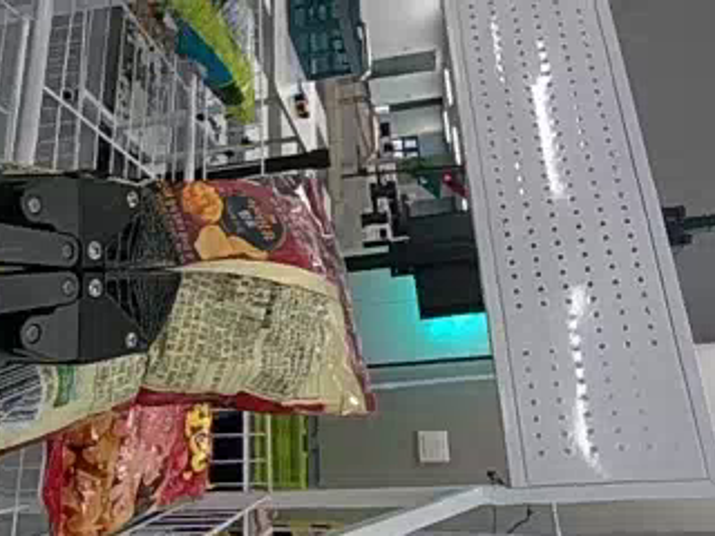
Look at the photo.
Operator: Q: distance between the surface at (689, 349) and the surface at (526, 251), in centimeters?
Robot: 17.7 centimeters
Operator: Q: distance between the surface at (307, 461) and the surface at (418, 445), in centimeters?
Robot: 49.9 centimeters
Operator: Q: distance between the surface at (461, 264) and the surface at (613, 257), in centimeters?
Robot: 97.1 centimeters
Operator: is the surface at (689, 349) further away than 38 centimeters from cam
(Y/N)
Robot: Y
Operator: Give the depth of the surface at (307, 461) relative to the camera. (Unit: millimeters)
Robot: It's 1829 millimeters away.
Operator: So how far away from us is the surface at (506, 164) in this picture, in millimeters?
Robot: 558 millimeters, roughly.
